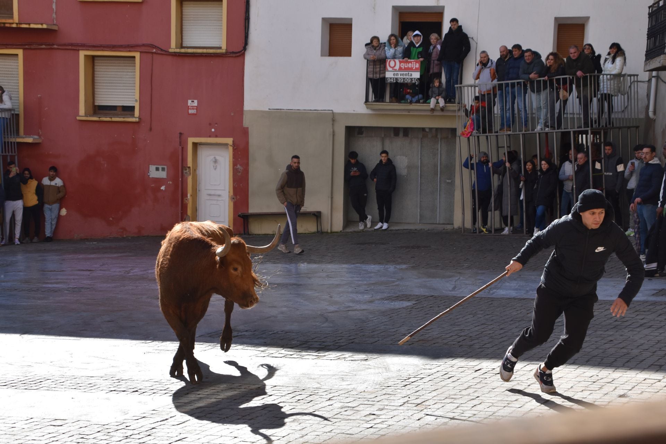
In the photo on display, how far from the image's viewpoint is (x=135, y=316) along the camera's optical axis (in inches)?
400

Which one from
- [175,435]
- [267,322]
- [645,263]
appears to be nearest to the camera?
[175,435]

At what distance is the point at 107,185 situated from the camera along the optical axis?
69.2 ft

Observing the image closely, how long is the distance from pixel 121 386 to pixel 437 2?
15.1 m

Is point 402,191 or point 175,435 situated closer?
point 175,435

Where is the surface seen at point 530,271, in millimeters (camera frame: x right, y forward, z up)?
(3412, 13430, -846)

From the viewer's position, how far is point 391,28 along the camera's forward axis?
1962 centimetres

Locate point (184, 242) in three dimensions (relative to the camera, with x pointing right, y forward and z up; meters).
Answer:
(-1.39, 7.28, -0.19)

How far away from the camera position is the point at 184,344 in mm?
7004

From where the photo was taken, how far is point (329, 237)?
19.2 m

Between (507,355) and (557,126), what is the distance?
11.6 metres

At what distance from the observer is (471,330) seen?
9.03m

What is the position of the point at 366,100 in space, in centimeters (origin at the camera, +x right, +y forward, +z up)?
(84, 1952, 305)

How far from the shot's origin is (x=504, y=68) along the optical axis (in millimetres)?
17844

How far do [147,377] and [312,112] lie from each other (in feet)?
44.7

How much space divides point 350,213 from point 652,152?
30.8 feet

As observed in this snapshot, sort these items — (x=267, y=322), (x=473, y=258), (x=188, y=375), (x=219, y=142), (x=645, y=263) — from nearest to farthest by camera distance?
(x=188, y=375) < (x=267, y=322) < (x=645, y=263) < (x=473, y=258) < (x=219, y=142)

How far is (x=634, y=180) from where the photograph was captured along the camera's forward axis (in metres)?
15.3

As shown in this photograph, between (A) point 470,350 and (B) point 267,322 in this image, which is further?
(B) point 267,322

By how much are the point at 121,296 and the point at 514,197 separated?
31.5 feet

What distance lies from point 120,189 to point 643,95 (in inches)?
529

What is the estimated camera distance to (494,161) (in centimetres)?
1925

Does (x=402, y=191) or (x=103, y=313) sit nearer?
(x=103, y=313)
